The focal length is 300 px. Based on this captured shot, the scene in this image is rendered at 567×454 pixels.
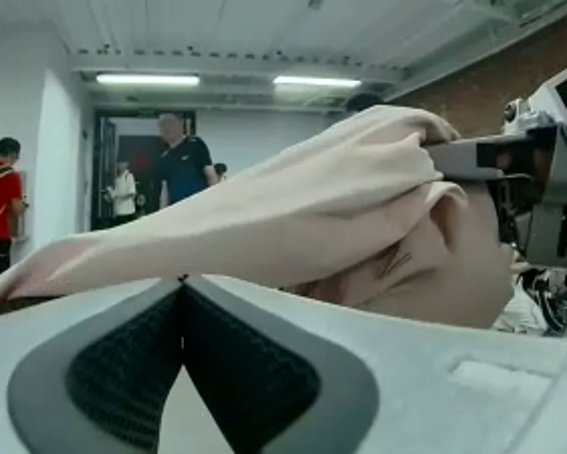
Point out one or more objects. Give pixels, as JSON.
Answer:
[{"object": "cloth", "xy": [348, 208]}]

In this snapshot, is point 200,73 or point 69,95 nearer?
point 69,95

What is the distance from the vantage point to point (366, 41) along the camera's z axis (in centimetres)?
350.5

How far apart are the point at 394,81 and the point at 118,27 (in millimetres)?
4203

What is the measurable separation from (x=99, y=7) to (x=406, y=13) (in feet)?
10.723

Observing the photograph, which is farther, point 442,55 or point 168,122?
point 442,55

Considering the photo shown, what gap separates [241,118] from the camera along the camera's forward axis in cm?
449.7

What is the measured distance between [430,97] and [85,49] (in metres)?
5.049

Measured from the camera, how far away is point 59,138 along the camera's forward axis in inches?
107.52

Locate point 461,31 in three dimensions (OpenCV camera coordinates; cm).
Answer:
(245.6, -223.9, 335.3)

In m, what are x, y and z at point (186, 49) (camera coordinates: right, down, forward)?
(-1.125, -2.171, 3.190)

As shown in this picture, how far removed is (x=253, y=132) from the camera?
181.13 inches

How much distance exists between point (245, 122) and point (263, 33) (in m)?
1.659

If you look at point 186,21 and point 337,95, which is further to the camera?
point 337,95

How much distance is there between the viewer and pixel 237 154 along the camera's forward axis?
14.892ft

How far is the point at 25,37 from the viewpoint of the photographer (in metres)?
1.907

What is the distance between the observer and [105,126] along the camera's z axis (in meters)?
4.206

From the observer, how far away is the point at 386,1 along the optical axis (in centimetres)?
257.3
